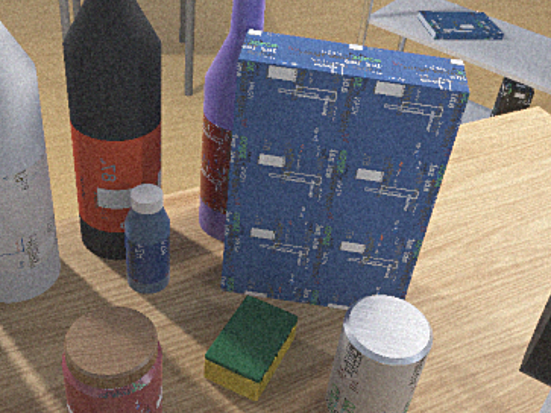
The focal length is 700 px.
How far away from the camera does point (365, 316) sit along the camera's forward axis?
1.896 ft

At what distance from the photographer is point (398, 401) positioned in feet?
1.913

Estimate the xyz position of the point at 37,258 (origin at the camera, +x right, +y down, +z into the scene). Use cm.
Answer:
(-22.9, 5.0, 67.6)

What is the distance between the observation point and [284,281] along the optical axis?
71.4 centimetres

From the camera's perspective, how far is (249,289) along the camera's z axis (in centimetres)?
72.6

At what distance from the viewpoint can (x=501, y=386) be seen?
0.675 m

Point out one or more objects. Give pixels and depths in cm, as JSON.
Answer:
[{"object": "jar", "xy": [114, 392], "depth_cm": 48.9}]

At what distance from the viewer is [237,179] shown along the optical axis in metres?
0.638

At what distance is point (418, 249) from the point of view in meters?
0.667

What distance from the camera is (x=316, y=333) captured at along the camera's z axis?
702mm

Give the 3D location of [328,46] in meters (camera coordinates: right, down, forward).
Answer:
(0.045, -0.137, 0.594)
